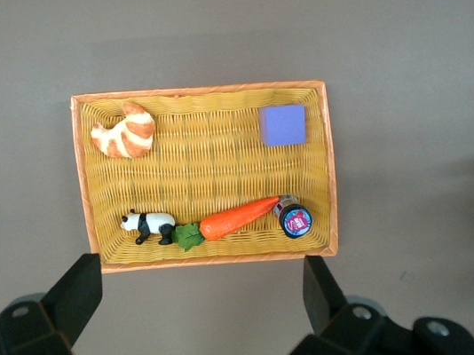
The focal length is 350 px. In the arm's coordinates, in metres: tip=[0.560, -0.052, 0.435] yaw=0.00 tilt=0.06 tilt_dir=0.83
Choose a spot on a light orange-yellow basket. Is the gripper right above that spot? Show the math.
Light orange-yellow basket: at (208, 164)
Spot straight below the gripper: (209, 170)
Offset right in the image ≈ -0.001 m
Offset up in the image ≈ 0.009 m
Image right, in the arm's axes = (cos(yaw), sin(yaw)) = (cos(0.00), sin(0.00)) = (1.000, 0.000)
Image up, in the arm's axes = (-sin(yaw), cos(yaw)) = (0.000, 1.000)
Move = offset right × image right + offset up × image up = -0.001 × (1.000, 0.000) + 0.009 × (0.000, 1.000) = (-0.001, 0.009) m
Target = tip + move = (0.560, -0.052) + (-0.001, 0.009) = (0.559, -0.043) m
Distance to move = √((-0.001)² + 0.009²) = 0.009 m
Lined up (within 0.02 m)? 0.009 < 0.02, so yes
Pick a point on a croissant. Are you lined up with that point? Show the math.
Croissant: at (129, 139)
Spot straight below the gripper: (209, 170)
Offset right in the image ≈ -0.124 m
Offset up in the image ≈ 0.057 m
Image right, in the arm's axes = (cos(yaw), sin(yaw)) = (cos(0.00), sin(0.00)) = (1.000, 0.000)
Image up, in the arm's axes = (-sin(yaw), cos(yaw)) = (0.000, 1.000)
Move = offset right × image right + offset up × image up = -0.124 × (1.000, 0.000) + 0.057 × (0.000, 1.000) = (-0.124, 0.057) m
Target = tip + move = (0.560, -0.052) + (-0.124, 0.057) = (0.436, 0.005) m
Distance to move = √((-0.124)² + 0.057²) = 0.136 m
Lined up (within 0.02 m)? 0.136 ≥ 0.02, so no
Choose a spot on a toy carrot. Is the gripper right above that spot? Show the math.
Toy carrot: at (217, 225)
Spot straight below the gripper: (209, 170)
Offset right in the image ≈ 0.012 m
Offset up in the image ≈ -0.091 m
Image right, in the arm's axes = (cos(yaw), sin(yaw)) = (cos(0.00), sin(0.00)) = (1.000, 0.000)
Image up, in the arm's axes = (-sin(yaw), cos(yaw)) = (0.000, 1.000)
Move = offset right × image right + offset up × image up = 0.012 × (1.000, 0.000) + (-0.091) × (0.000, 1.000) = (0.012, -0.091) m
Target = tip + move = (0.560, -0.052) + (0.012, -0.091) = (0.572, -0.143) m
Distance to move = √(0.012² + (-0.091)²) = 0.092 m
Lined up (within 0.02 m)? 0.092 ≥ 0.02, so no
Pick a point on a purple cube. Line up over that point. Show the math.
Purple cube: at (283, 123)
Spot straight below the gripper: (209, 170)
Offset right in the image ≈ 0.118 m
Offset up in the image ≈ 0.076 m
Image right, in the arm's axes = (cos(yaw), sin(yaw)) = (cos(0.00), sin(0.00)) = (1.000, 0.000)
Image up, in the arm's axes = (-sin(yaw), cos(yaw)) = (0.000, 1.000)
Move = offset right × image right + offset up × image up = 0.118 × (1.000, 0.000) + 0.076 × (0.000, 1.000) = (0.118, 0.076) m
Target = tip + move = (0.560, -0.052) + (0.118, 0.076) = (0.678, 0.024) m
Distance to move = √(0.118² + 0.076²) = 0.140 m
Lined up to begin with (within 0.02 m)? 0.140 ≥ 0.02, so no
